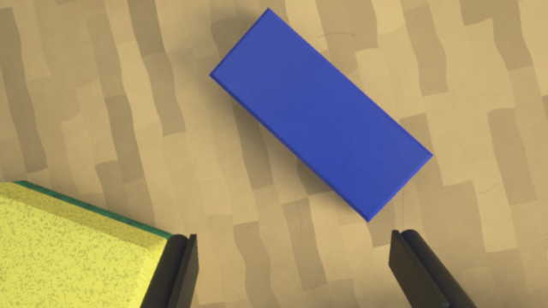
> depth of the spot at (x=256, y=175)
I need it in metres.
0.140
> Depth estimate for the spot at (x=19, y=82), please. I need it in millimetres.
149
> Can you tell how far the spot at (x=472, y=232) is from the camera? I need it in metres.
0.132
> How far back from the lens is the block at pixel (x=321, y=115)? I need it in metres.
0.122
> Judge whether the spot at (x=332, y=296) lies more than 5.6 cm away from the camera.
yes
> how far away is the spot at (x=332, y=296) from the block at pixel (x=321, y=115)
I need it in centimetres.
6.5
